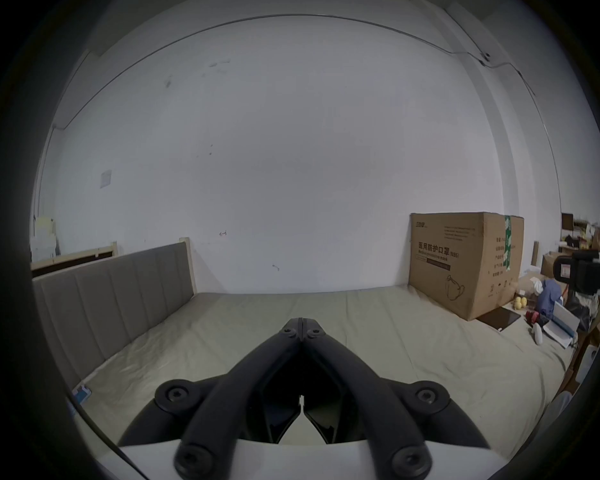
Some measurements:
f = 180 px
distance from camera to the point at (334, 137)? 1031 millimetres
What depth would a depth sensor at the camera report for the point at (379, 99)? 994 millimetres
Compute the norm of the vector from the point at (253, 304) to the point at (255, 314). 113 millimetres
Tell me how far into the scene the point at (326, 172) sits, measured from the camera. 1056 millimetres
